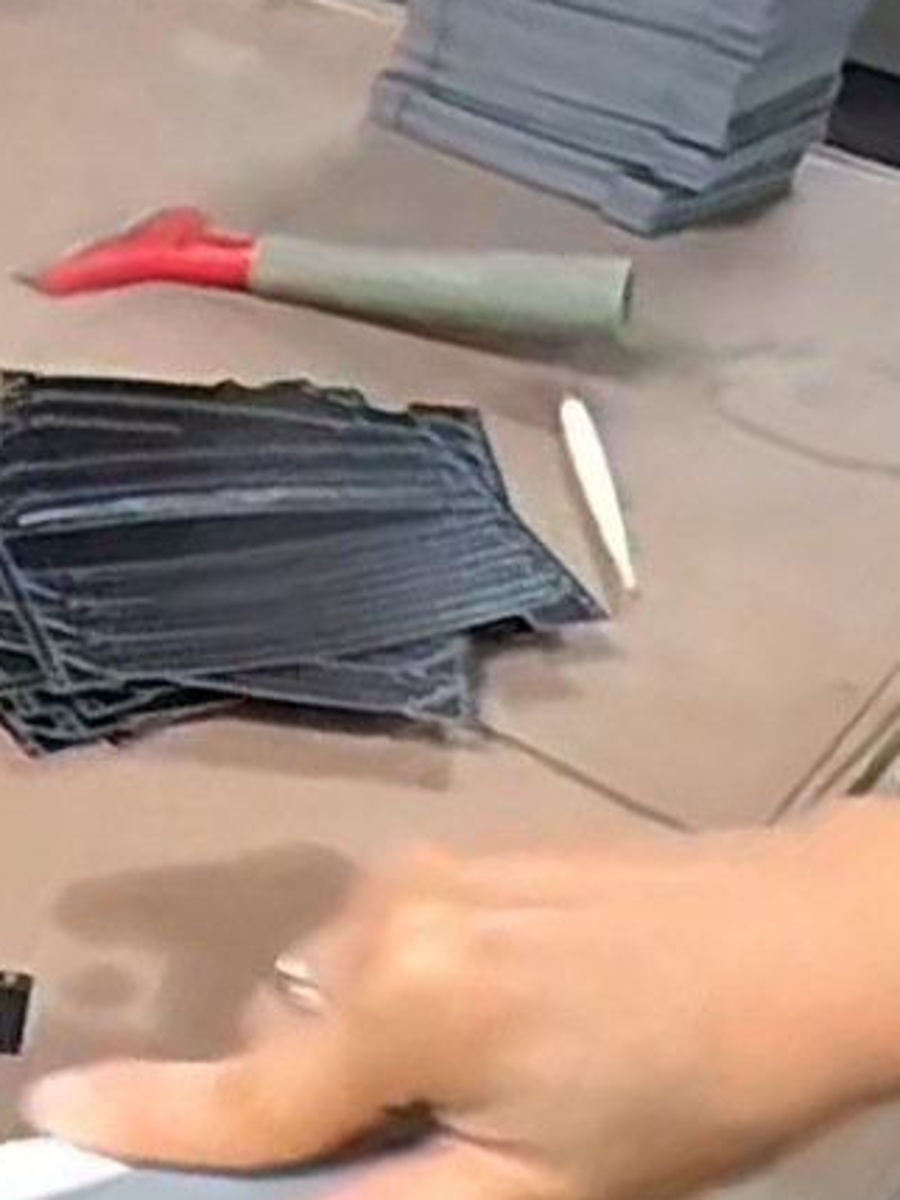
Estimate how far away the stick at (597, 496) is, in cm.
61.5
